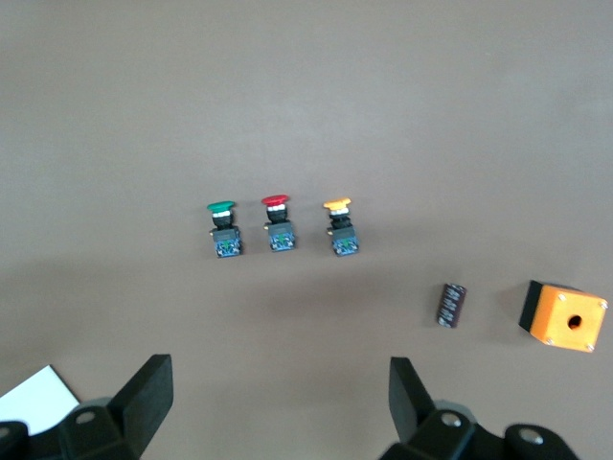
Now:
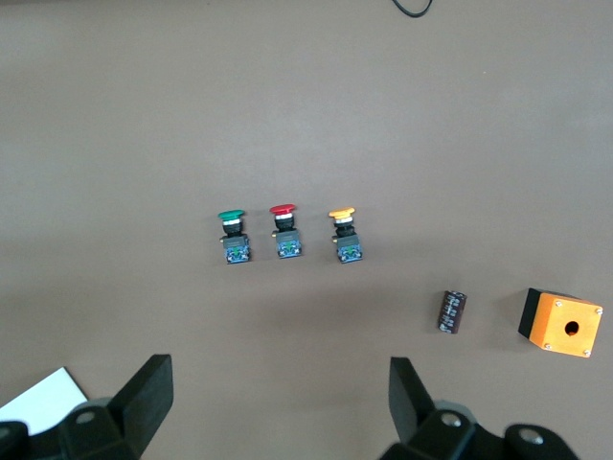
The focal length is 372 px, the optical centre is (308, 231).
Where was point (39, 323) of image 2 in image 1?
[23, 320]
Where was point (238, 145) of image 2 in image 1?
[227, 132]
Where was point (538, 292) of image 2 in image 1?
[540, 285]
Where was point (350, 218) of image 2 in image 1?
[345, 209]
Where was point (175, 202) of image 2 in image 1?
[162, 193]
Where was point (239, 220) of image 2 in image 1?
[230, 212]
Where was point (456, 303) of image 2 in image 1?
[455, 296]
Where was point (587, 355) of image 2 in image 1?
[590, 349]
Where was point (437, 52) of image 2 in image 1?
[437, 32]
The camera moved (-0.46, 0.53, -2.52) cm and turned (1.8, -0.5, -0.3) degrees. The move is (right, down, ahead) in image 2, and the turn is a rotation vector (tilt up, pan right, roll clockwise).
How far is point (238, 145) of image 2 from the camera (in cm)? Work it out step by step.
In image 1: (227, 132)
Lens distortion: small
Corrected for the turn = (227, 132) rotated by (-1.8, 0.5, 0.3) degrees = (231, 144)
Disparity in x = 231 - 238 = -7 px, too small to triangulate
Estimated depth: about 56.7 cm
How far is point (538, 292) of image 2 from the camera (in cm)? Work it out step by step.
In image 1: (540, 285)
Lens distortion: small
Corrected for the turn = (540, 285) rotated by (-1.8, 0.5, 0.3) degrees = (545, 299)
Disparity in x = 545 - 538 = 7 px, too small to triangulate
Estimated depth: about 57.3 cm
